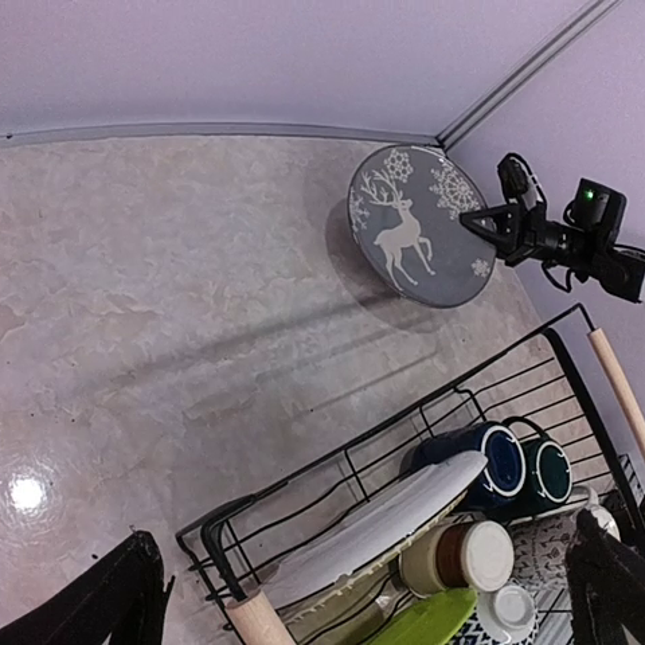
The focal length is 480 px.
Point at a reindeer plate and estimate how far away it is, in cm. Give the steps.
Position in the image: (411, 194)
Opposite edges: (362, 164), (482, 285)
Size in the image = √((482 - 362)² + (285 - 164)²) = 170 px
Actual size ≈ 21.1 cm
Distance from the camera = focal length × actual size / size in the image = 480 × 21.1 / 170 = 59.6 cm
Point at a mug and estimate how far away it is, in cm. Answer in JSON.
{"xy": [497, 484], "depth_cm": 40.8}
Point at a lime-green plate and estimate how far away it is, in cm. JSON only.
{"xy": [434, 618], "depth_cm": 33.6}
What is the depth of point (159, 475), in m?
0.346
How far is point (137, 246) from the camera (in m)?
0.419
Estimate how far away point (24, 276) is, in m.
0.340
